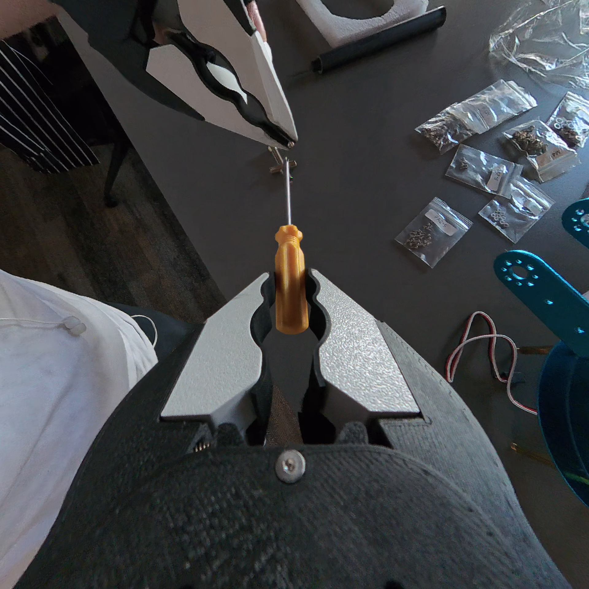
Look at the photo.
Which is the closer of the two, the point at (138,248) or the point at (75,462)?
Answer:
The point at (75,462).
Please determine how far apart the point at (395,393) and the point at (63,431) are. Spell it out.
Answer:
Twenty-six centimetres.
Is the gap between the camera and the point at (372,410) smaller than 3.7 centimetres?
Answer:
No.
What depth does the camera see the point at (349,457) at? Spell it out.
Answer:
Five centimetres.
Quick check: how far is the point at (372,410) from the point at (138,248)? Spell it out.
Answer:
One hundred sixty-five centimetres.
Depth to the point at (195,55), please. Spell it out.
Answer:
Fifteen centimetres.
